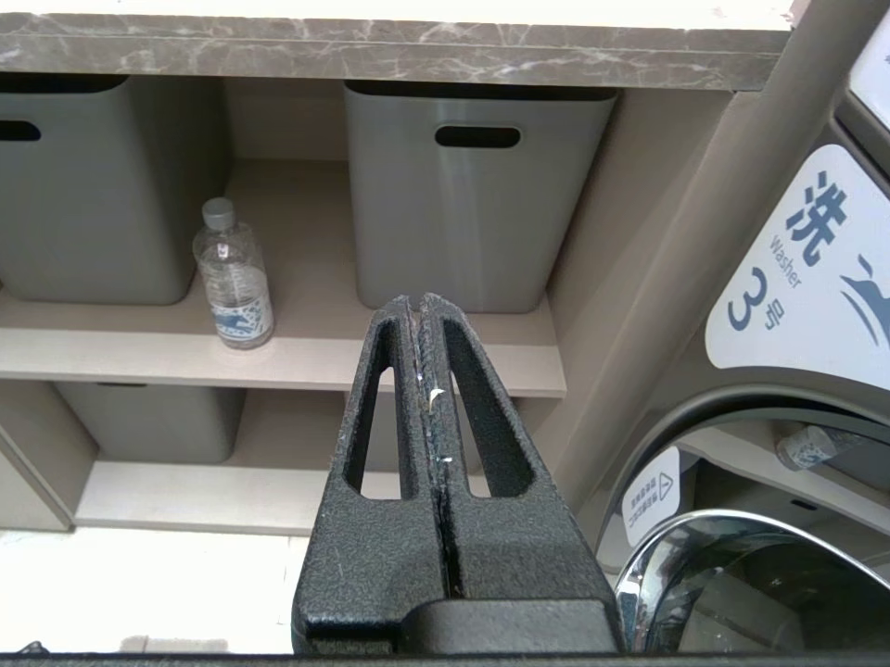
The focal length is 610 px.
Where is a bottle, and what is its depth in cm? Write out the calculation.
Position in the image: (226, 248)
Opposite edges: (204, 282), (263, 264)
Span in the image = sqrt((263 - 204)^2 + (282 - 264)^2) = 62 px
True span ≈ 6.7 cm
Distance from the camera = focal length * true span / span in the image = 610 * 6.7 / 62 = 65.9 cm
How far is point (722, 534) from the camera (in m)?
0.41
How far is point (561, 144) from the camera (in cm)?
57.2
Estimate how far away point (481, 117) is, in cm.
55.1
